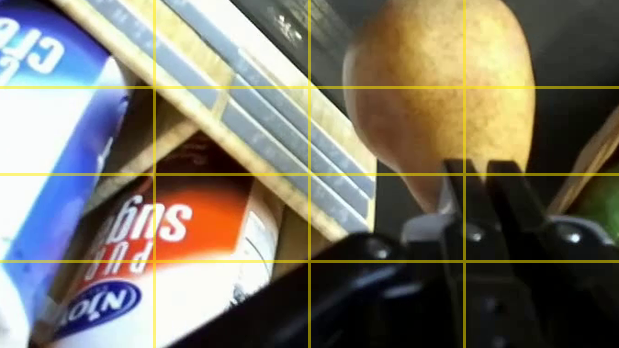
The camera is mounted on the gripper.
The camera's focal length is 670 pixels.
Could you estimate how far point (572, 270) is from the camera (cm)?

11.3cm.

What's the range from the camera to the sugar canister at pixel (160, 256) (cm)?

25.7cm.

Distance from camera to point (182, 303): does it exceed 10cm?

Yes.

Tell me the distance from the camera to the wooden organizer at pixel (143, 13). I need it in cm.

26.8cm.

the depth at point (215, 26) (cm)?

30.1cm.

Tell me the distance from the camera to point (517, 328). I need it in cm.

9.2cm.

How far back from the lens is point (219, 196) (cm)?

28.7cm.

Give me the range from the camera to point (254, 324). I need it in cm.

10.2cm.

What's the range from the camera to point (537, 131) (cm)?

35.3cm.

